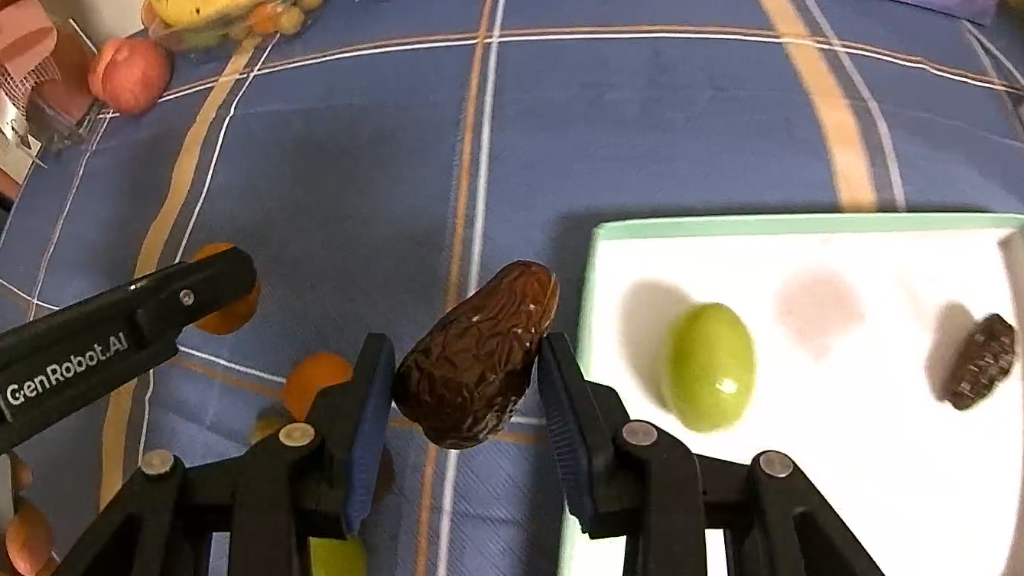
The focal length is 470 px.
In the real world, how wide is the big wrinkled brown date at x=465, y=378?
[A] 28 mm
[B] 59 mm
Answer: A
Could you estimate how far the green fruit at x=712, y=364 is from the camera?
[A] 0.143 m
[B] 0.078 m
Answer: A
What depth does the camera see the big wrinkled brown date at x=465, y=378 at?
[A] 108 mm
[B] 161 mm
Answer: A
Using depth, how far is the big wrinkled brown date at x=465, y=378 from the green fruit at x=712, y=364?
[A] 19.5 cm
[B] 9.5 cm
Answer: B
